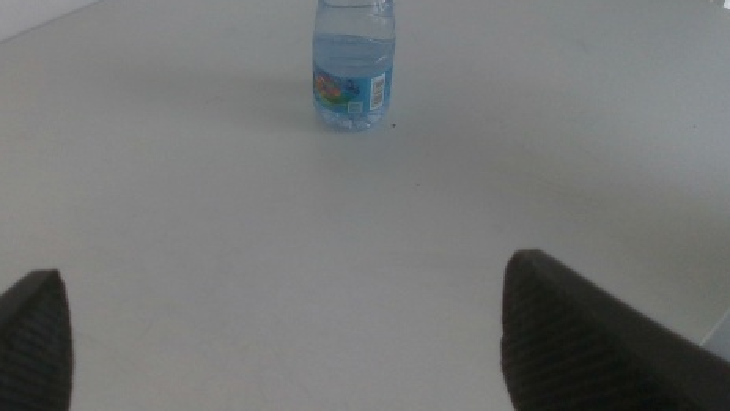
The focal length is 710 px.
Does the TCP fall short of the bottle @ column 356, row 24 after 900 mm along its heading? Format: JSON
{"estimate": false}
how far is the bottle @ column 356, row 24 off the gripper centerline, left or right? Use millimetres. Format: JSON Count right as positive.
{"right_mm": 59}
